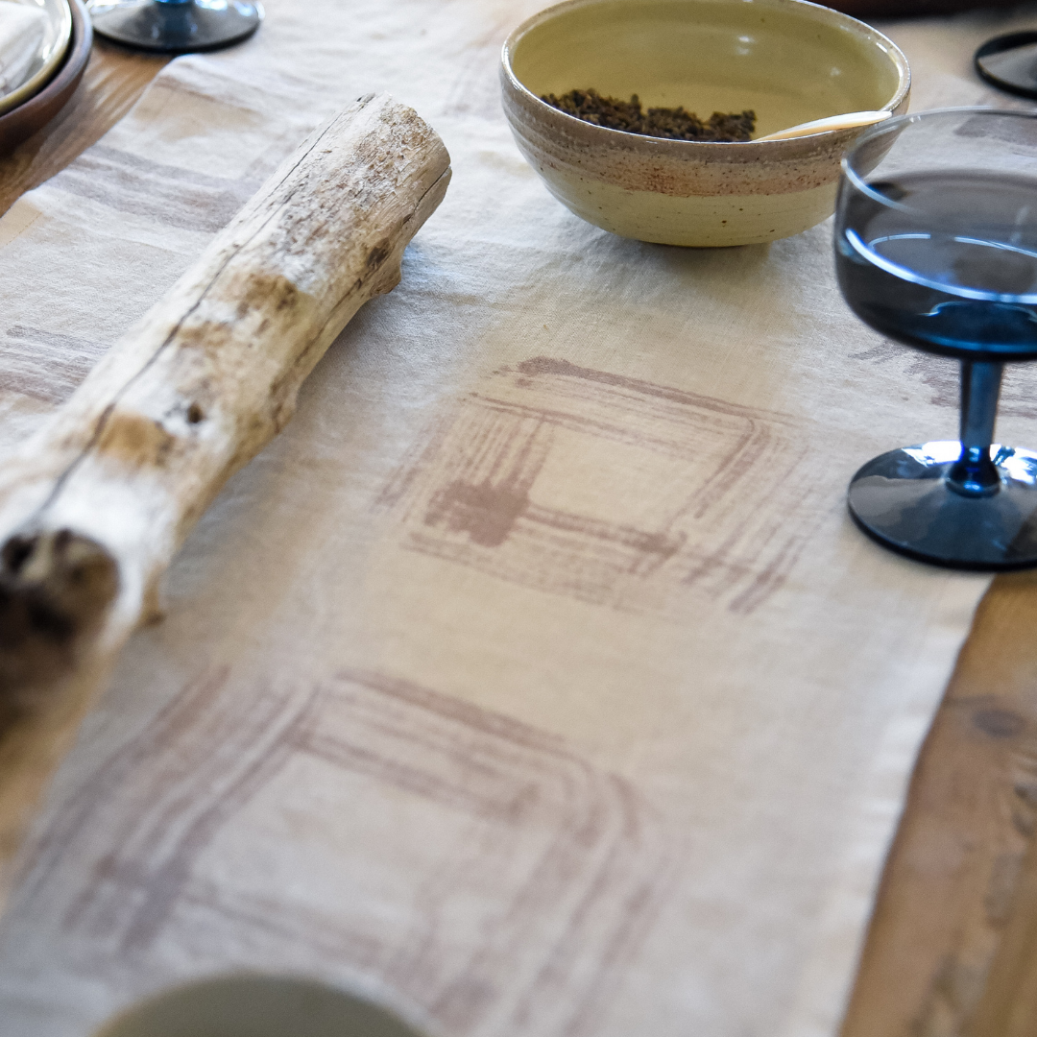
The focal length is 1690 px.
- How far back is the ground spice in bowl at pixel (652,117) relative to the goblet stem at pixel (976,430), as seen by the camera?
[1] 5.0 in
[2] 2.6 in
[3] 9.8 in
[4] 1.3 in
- 1
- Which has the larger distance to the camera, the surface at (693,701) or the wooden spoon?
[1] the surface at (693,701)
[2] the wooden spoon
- 2
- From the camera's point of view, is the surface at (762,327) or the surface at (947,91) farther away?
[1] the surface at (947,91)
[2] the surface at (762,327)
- 1
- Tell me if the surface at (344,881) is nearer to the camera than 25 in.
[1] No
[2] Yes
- 2
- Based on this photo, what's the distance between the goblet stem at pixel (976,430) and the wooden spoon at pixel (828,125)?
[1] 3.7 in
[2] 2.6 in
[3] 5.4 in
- 3
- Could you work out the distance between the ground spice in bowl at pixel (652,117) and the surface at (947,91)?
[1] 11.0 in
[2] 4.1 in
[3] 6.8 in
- 3
